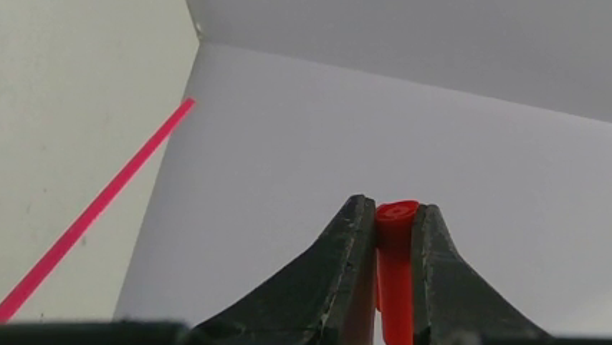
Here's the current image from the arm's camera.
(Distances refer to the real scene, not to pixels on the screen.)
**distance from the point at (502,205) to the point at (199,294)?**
Around 19.7 in.

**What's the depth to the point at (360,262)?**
Around 4.3 in.

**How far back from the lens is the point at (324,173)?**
Around 40.9 in.

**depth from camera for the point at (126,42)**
Around 30.9 in.

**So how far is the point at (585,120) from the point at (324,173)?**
Around 18.8 in.

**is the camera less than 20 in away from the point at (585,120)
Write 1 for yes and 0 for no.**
0

